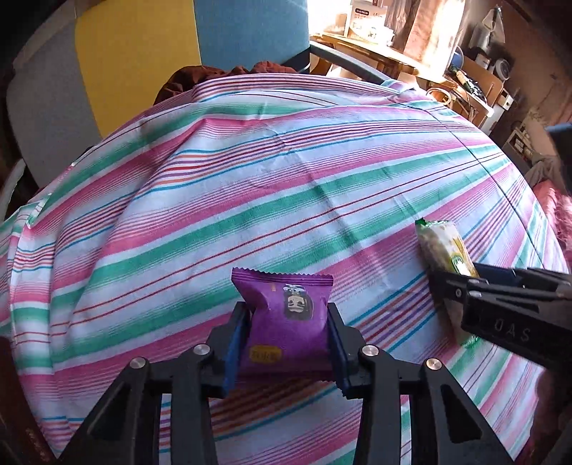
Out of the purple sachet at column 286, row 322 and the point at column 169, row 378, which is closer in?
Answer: Looks like the point at column 169, row 378.
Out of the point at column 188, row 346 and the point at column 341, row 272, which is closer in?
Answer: Looks like the point at column 188, row 346.
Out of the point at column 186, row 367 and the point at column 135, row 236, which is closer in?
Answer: Looks like the point at column 186, row 367.
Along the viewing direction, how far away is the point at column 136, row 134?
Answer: Somewhere near 15.3 centimetres.
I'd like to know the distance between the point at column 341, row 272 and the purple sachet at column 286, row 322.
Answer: roughly 6.3 centimetres
